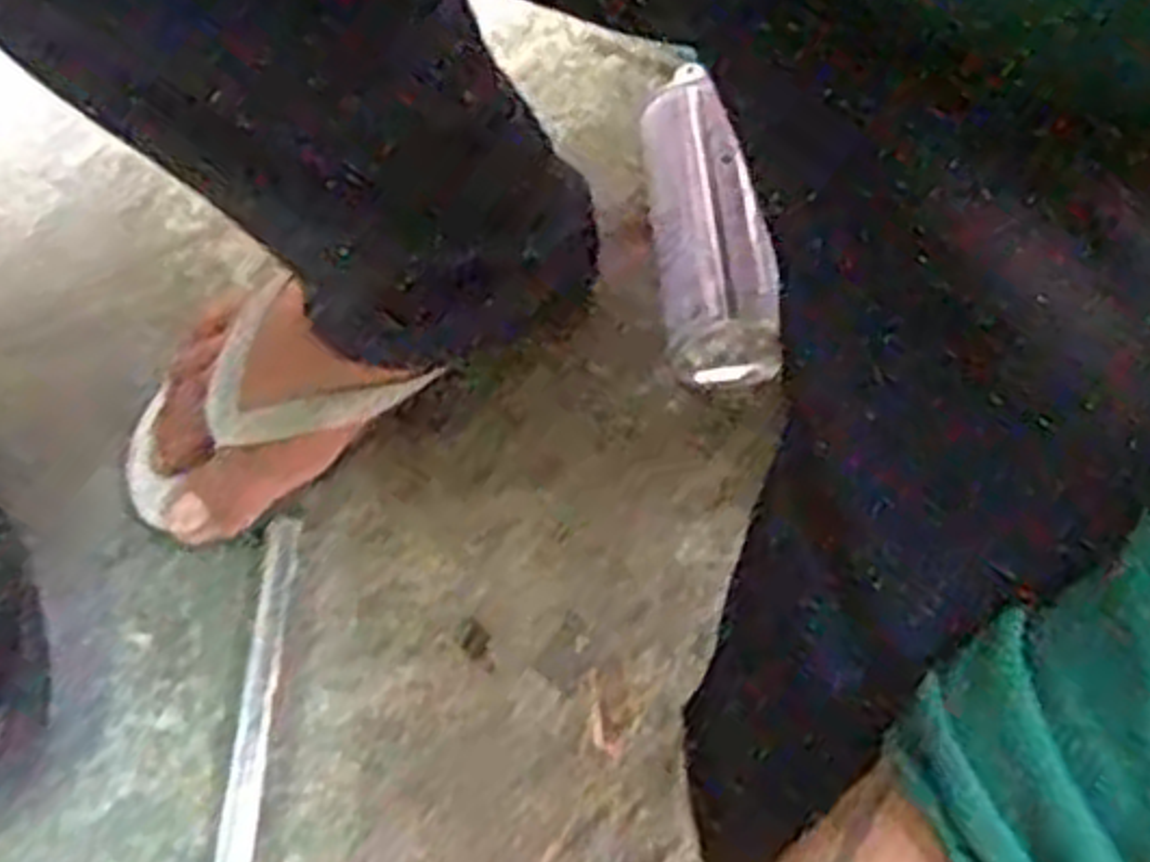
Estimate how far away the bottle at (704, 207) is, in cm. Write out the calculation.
Opposite edges: (691, 64), (730, 389)
True size ~ 17.3 cm
Apparent size = sqrt((730 - 691)**2 + (389 - 64)**2) = 327 px
Focal length ~ 1380 px
Distance from the camera = focal length * true size / apparent size = 1380 * 17.3 / 327 = 73.0 cm
